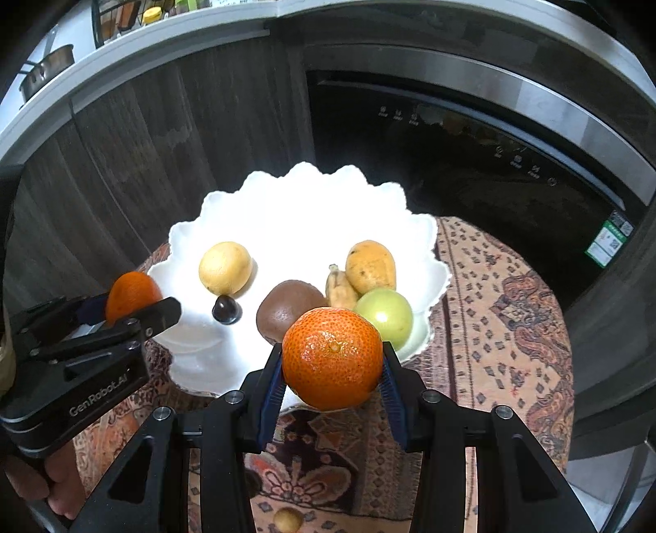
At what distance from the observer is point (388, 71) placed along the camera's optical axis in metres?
0.269

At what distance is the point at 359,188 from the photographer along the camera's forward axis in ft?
0.919

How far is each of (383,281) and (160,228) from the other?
40.9 cm

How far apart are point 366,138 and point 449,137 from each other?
0.158 meters

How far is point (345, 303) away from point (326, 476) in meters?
0.152

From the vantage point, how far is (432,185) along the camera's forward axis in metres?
0.372

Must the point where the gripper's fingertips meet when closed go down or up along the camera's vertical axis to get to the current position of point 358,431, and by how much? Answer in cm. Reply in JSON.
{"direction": "down", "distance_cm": 8.9}

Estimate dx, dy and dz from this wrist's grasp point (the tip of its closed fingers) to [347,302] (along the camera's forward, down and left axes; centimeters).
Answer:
(9.1, -1.9, -1.2)

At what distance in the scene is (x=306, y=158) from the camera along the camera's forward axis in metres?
0.536

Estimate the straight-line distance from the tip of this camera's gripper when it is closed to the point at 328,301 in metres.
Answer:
0.099

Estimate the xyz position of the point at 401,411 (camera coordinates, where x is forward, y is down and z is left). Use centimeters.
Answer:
(7.0, 4.0, -2.2)

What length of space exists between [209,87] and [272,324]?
1.319 ft

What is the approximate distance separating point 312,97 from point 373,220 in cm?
32.7

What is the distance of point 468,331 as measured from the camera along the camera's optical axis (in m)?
0.228

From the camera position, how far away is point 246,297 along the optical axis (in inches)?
10.29

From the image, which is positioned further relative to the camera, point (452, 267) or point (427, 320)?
point (452, 267)

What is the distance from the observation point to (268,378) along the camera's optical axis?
0.281 ft

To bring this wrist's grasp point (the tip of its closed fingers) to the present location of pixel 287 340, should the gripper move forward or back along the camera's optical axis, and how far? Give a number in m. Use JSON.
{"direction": "back", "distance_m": 0.026}

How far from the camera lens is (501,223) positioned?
0.319 meters

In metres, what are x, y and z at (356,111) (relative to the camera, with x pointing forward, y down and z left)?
(0.365, -0.294, -0.042)

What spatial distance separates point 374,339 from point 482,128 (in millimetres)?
322

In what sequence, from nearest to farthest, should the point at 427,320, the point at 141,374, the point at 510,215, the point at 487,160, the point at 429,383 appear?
1. the point at 141,374
2. the point at 427,320
3. the point at 429,383
4. the point at 487,160
5. the point at 510,215

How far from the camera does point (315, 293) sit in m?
0.210

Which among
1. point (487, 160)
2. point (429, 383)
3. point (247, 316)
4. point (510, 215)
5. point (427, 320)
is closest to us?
point (427, 320)

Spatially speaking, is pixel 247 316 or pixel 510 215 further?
pixel 510 215

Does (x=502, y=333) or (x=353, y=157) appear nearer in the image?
(x=502, y=333)

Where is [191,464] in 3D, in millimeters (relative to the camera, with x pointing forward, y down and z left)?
(156, 163, 126)
